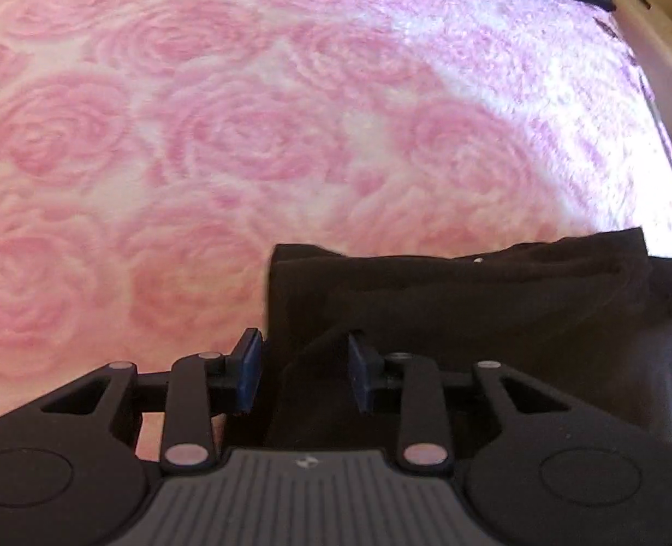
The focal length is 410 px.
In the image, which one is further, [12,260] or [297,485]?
[12,260]

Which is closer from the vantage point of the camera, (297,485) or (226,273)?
(297,485)

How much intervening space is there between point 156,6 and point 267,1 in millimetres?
98

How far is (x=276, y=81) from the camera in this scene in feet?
0.869

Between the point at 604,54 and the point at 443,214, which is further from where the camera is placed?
the point at 604,54

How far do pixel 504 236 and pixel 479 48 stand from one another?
210 mm

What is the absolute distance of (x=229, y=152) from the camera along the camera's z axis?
0.778 ft

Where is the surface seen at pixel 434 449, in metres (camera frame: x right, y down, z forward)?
(0.017, 0.031, 0.065)

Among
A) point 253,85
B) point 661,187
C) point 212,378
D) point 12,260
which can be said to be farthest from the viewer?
point 661,187

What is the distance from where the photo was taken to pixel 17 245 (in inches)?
7.11

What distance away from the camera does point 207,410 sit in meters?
0.075

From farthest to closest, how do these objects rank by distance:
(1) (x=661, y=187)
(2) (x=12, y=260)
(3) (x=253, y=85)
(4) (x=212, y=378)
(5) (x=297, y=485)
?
1. (1) (x=661, y=187)
2. (3) (x=253, y=85)
3. (2) (x=12, y=260)
4. (4) (x=212, y=378)
5. (5) (x=297, y=485)

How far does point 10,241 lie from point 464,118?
333mm

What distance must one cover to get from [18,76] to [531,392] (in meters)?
0.362

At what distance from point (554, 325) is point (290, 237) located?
0.157 metres

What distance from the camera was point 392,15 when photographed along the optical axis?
12.87 inches

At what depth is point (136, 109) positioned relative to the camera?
0.231 m

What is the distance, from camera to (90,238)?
0.646ft

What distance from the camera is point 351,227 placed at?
0.791ft

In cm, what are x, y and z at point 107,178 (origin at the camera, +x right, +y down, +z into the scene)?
(-13.6, -5.5, 21.1)

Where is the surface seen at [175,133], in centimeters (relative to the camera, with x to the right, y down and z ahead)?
(-10.1, -8.7, 23.2)

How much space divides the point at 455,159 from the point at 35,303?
28.9cm

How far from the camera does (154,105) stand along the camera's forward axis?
0.235 meters
